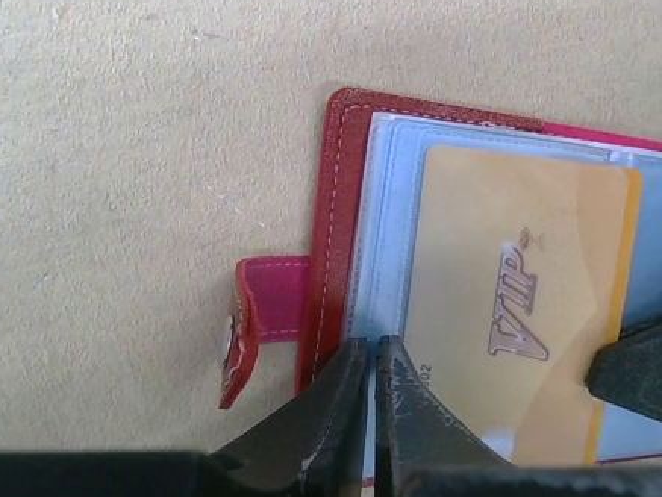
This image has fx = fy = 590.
Measured left/right from the fingertips, the red card holder located at x=340, y=185 sits 0.7 cm to the left.
With respect to the gripper tips, the lateral displacement of the gold VIP card located at x=518, y=308 is 3.9 cm to the right.
Ignoring sideways offset, the red card holder located at x=340, y=185 is ahead of the fingertips along the gripper's pointing direction by 2.5 cm.
